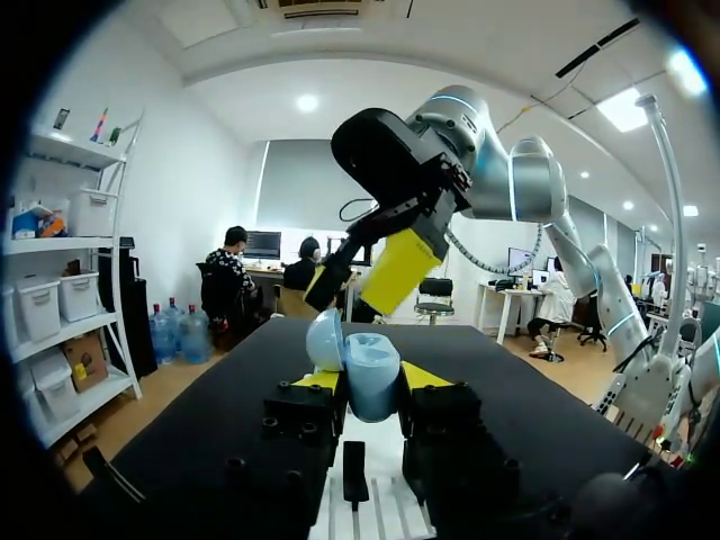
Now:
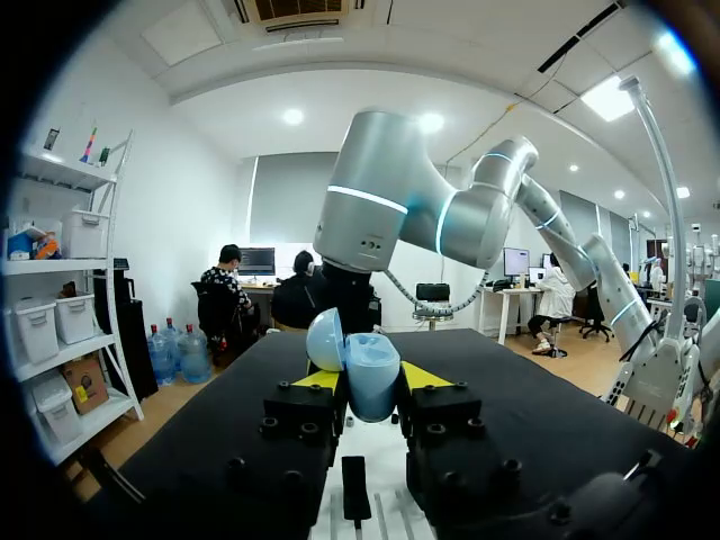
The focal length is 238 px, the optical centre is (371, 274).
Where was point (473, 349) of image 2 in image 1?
[473, 349]
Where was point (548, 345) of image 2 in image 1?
[545, 349]
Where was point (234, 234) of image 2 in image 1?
[241, 217]
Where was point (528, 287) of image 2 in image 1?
[530, 289]
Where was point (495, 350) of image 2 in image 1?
[494, 351]
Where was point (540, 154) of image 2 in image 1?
[552, 158]
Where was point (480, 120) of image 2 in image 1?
[495, 120]
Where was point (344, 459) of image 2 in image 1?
[346, 444]
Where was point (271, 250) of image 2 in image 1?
[277, 234]
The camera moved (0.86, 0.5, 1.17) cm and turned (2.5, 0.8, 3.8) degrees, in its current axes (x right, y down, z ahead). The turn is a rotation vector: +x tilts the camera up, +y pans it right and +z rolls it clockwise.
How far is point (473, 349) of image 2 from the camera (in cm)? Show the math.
Match in image 1: (473, 349)
Lens distortion: too large to triangulate
Depth by eye ~ 55.8 cm
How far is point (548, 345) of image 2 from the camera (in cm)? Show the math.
Match in image 1: (545, 349)
Lens distortion: too large to triangulate
Depth by eye ~ 194.4 cm
